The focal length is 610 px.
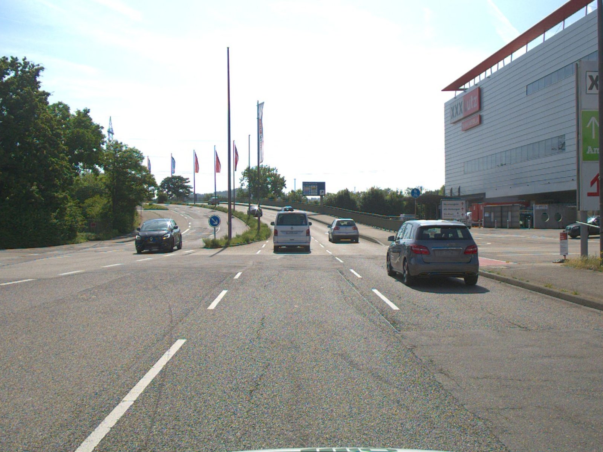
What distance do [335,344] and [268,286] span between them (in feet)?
21.5

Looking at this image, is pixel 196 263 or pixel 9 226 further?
pixel 9 226

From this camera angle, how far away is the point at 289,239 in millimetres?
29315

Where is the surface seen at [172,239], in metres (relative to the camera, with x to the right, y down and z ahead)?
(-6.60, 0.66, 31.45)

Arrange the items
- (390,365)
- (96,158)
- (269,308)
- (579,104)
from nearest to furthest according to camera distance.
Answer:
(390,365) → (269,308) → (579,104) → (96,158)

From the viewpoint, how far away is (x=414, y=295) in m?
12.2

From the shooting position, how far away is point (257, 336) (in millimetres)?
8088

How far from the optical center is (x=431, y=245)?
13846mm

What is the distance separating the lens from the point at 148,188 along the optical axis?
70.5 metres

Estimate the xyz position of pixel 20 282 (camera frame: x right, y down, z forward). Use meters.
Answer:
(-6.97, 1.33, 15.29)

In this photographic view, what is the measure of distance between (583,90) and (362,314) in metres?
12.0

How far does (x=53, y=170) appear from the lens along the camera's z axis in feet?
163

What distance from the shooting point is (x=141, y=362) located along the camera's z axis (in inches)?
256

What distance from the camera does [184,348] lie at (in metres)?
7.16

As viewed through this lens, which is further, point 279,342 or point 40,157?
point 40,157

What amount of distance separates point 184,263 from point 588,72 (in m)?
14.0

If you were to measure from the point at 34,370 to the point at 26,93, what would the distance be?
4794 cm

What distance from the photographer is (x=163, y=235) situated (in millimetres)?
30874

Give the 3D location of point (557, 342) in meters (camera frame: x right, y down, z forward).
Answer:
(3.15, 1.37, 7.41)

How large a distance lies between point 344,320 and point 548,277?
6.96 m

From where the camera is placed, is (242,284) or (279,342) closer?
(279,342)

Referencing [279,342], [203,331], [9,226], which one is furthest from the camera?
[9,226]

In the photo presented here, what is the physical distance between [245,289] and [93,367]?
7320 mm
